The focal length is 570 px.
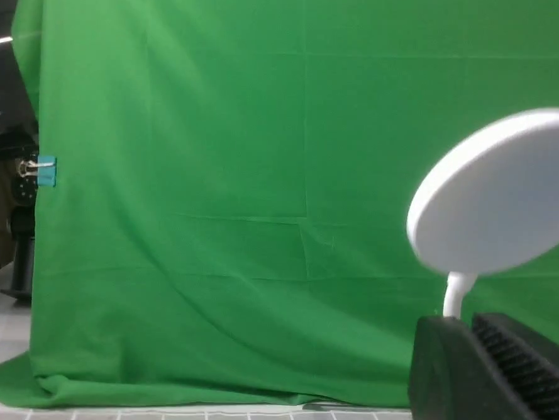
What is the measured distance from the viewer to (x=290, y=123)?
2.168 feet

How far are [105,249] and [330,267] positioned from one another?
0.269 metres

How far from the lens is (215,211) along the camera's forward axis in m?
0.667

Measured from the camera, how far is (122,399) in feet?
2.129

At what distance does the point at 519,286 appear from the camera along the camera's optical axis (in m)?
0.675

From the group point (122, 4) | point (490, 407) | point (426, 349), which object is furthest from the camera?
point (122, 4)

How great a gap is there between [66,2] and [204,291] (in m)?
0.372

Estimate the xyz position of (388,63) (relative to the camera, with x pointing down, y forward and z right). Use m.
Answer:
(-0.168, 0.660, 0.124)

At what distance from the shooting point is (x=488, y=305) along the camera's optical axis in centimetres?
67.5

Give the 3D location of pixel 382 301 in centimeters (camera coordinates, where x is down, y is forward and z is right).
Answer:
(11.0, 68.5, 12.3)

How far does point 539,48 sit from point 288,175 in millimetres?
314

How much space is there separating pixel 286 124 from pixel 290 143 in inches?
0.91

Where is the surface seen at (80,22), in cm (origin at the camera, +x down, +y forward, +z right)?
(-21.7, 65.0, -23.0)

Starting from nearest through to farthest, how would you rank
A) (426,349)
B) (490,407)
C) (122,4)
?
(490,407), (426,349), (122,4)

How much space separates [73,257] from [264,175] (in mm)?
250

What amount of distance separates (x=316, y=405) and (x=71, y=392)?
283mm

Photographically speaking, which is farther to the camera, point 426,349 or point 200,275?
point 200,275

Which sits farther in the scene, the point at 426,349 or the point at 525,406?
the point at 426,349

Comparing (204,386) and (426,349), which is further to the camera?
(204,386)

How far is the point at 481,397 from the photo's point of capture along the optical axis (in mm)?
90

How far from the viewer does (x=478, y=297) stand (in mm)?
674

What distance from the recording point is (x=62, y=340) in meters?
0.672

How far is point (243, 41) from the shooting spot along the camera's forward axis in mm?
646
